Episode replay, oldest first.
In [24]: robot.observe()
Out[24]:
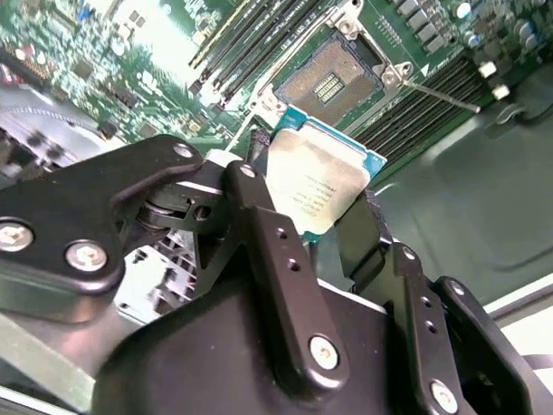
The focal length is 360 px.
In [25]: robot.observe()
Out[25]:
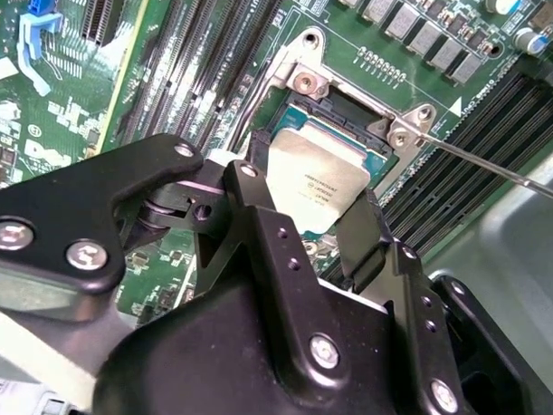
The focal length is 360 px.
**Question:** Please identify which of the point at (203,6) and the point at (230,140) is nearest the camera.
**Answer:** the point at (203,6)

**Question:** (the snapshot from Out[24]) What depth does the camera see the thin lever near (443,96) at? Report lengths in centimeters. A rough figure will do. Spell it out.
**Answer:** twenty-five centimetres

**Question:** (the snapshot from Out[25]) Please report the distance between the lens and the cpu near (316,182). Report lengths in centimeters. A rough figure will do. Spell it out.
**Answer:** fourteen centimetres

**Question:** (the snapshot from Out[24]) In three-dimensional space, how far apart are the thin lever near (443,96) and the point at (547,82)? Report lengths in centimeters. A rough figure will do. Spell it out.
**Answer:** six centimetres

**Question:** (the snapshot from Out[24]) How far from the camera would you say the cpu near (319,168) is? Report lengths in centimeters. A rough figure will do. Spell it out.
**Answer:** fourteen centimetres

